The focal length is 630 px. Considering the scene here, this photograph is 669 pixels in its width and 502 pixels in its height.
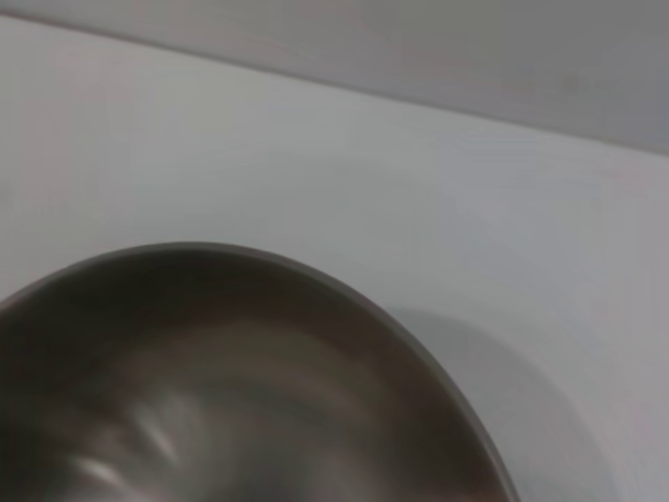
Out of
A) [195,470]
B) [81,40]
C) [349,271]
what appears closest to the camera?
[195,470]

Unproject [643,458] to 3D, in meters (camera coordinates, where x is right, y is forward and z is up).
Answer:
(0.131, 0.278, -0.090)

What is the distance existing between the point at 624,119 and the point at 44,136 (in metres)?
0.358

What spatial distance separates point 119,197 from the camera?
1.271 ft

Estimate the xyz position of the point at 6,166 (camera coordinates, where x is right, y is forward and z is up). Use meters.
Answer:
(-0.215, 0.411, 0.055)

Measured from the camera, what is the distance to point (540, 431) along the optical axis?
289 mm

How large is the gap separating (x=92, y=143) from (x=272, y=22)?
0.140 m

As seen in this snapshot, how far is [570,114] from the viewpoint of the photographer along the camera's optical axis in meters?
0.364

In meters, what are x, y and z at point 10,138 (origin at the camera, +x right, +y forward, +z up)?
(-0.219, 0.423, 0.075)

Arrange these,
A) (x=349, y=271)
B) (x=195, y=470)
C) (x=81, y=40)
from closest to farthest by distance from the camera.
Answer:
(x=195, y=470) → (x=349, y=271) → (x=81, y=40)

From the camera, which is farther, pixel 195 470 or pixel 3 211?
pixel 3 211

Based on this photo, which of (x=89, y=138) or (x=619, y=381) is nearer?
(x=619, y=381)

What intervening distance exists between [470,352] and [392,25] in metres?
0.184

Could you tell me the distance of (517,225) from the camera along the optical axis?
0.344 meters

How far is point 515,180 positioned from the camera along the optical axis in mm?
359

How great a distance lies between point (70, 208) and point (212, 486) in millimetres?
210

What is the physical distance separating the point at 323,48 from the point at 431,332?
0.187m

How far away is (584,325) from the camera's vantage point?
1.022 ft

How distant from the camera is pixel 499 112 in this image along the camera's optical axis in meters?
0.379

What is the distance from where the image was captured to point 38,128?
42.4cm

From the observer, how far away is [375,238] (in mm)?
348

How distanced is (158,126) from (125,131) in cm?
2.1

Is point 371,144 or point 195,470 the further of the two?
point 371,144
